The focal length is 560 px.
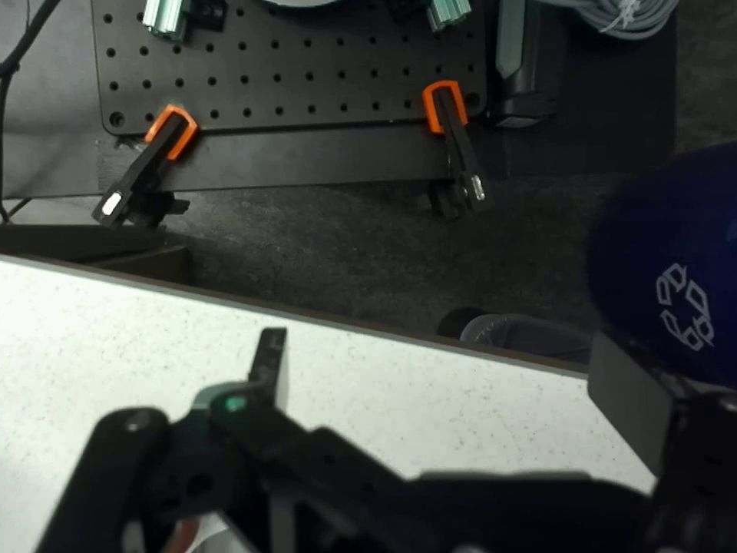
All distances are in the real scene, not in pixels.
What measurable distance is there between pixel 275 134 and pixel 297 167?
3.3 centimetres

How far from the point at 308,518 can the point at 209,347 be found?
30.2 cm

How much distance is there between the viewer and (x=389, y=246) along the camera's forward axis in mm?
1323

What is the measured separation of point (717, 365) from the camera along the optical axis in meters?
0.984

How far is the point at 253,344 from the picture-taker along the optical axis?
38.6 centimetres

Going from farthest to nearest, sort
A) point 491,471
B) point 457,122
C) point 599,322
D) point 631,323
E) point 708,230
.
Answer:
point 599,322 > point 631,323 > point 708,230 > point 457,122 > point 491,471

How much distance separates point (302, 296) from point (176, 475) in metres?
1.211

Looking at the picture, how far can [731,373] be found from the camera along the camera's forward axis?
95.2 centimetres

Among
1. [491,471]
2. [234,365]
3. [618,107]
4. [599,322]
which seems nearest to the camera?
[234,365]

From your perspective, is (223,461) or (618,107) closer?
(223,461)

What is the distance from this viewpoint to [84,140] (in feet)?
1.456

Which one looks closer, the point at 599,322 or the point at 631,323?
the point at 631,323

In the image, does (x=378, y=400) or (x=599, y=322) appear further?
(x=599, y=322)

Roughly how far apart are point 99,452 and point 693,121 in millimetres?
1576

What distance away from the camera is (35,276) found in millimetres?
367

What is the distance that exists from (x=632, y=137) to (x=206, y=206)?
978mm

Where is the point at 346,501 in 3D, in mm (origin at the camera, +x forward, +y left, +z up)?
(82, 3, -33)

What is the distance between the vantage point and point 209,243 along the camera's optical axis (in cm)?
128.2

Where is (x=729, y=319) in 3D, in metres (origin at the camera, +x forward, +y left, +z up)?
(0.916, -0.555, -0.066)

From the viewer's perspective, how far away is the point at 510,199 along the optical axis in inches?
52.87

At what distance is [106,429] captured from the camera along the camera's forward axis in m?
0.103

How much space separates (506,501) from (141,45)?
0.449 m

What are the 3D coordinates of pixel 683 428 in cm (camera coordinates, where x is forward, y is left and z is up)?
(10.5, -5.6, -2.7)
